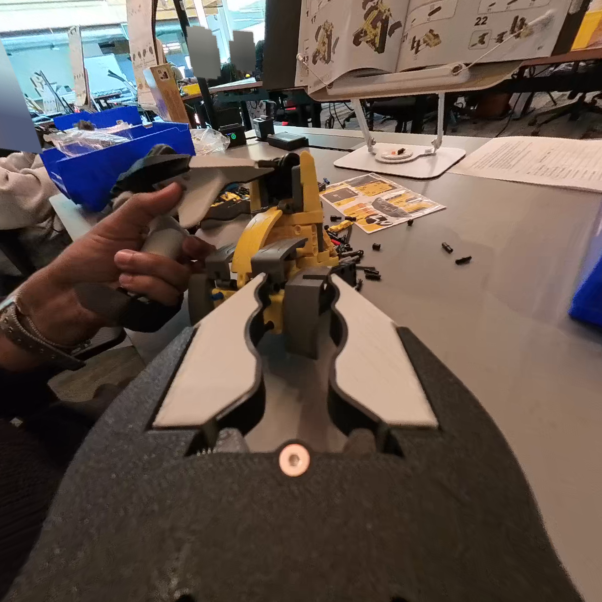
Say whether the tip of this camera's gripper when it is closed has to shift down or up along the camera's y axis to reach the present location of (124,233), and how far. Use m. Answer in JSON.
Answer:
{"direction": "up", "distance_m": 0.037}

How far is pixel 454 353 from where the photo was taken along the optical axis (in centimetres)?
20.0

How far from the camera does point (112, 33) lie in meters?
4.299

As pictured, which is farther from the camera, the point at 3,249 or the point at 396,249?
the point at 3,249

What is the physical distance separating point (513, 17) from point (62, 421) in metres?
0.671

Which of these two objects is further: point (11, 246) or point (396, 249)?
point (11, 246)

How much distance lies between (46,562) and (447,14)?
545 millimetres

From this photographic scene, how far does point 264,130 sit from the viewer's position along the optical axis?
0.804 metres

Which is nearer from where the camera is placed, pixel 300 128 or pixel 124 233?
pixel 124 233

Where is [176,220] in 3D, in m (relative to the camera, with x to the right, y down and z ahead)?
(-0.108, -0.070, 0.219)

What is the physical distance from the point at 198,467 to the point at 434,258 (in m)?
0.302

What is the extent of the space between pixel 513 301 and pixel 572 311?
0.123 feet

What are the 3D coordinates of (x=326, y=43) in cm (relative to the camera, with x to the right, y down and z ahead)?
(4.1, -41.3, 40.5)

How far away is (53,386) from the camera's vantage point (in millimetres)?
1120

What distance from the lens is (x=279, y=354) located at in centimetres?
22.2

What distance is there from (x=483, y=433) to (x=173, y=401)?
7.9 cm

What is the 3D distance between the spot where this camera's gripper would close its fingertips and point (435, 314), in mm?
147

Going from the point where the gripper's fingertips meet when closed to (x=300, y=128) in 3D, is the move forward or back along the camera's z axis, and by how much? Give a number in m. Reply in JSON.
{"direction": "forward", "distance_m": 0.718}

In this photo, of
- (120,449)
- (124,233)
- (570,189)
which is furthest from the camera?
(570,189)

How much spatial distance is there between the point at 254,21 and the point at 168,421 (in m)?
6.746

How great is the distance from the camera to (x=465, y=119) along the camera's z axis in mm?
3175

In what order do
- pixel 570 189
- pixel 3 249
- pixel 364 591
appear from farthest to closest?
pixel 3 249
pixel 570 189
pixel 364 591

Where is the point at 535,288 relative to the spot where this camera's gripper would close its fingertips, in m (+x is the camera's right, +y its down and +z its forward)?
(0.218, 0.003, 0.082)

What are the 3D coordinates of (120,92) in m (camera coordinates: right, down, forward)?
(-3.116, -3.592, 4.361)

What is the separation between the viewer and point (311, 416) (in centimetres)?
18.1

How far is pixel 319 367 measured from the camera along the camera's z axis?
0.682ft

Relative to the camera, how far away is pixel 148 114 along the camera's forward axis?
9.912 feet
